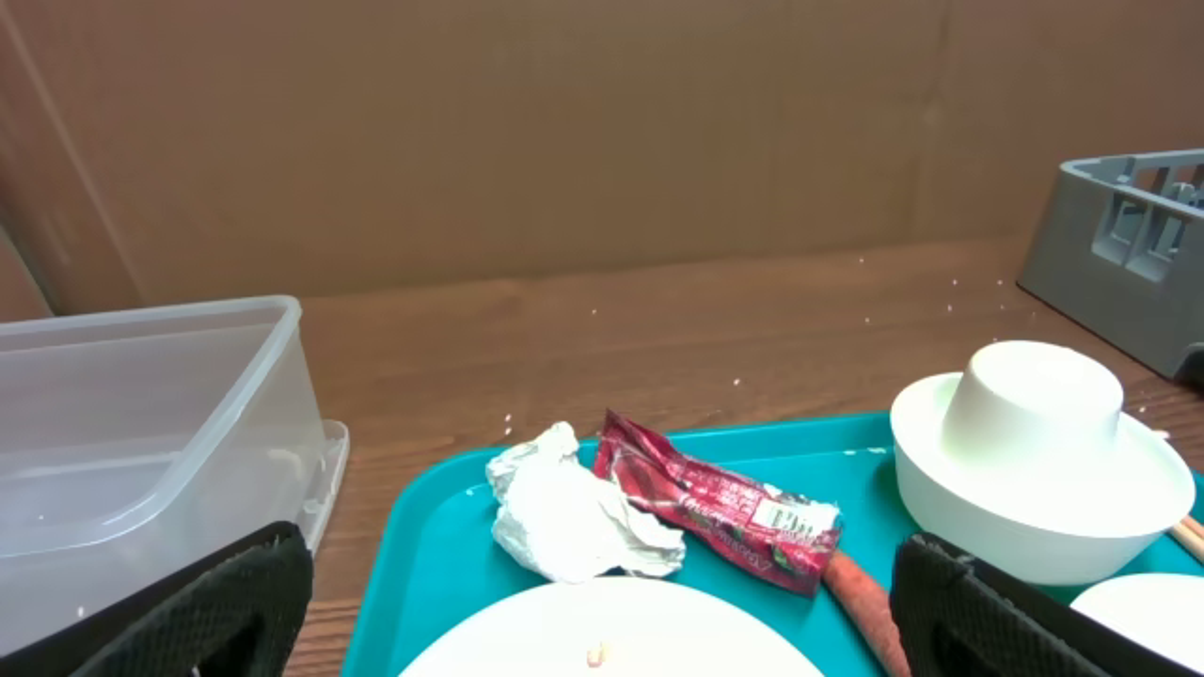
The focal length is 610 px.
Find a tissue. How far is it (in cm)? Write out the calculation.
Position in the image: (570, 529)
Endpoints: (533, 568), (612, 485)
Apparent size = sqrt((612 - 533)**2 + (568 - 485)**2) = 115 px
Actual size ~ 5.6 cm
Depth = focal length * actual size / apparent size = 610 * 5.6 / 115 = 29.7 cm
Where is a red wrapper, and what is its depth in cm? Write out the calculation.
Position in the image: (766, 527)
Endpoints: (596, 456), (830, 556)
Apparent size = sqrt((830 - 596)**2 + (556 - 456)**2) = 254 px
Actual size ~ 13.1 cm
Depth = focal length * actual size / apparent size = 610 * 13.1 / 254 = 31.5 cm
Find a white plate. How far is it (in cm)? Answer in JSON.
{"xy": [670, 630], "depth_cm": 24.7}
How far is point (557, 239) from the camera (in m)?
0.60
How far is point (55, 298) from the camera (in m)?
0.59
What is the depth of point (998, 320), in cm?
47.9
